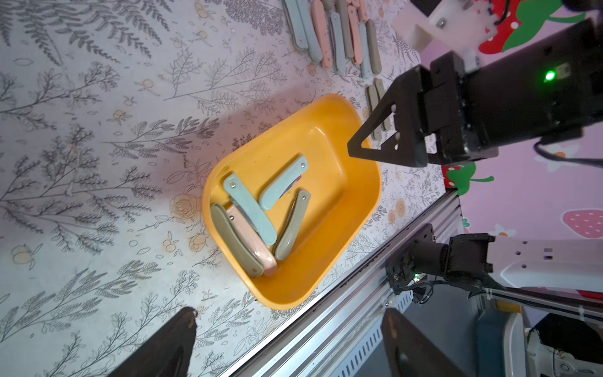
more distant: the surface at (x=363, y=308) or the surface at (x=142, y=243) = The surface at (x=363, y=308).
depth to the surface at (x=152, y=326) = 8.2 inches.
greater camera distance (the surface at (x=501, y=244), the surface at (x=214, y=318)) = The surface at (x=501, y=244).
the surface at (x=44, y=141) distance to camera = 6.9 inches.
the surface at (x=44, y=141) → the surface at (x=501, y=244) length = 22.8 inches.
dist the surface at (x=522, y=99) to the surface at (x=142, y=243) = 12.4 inches.
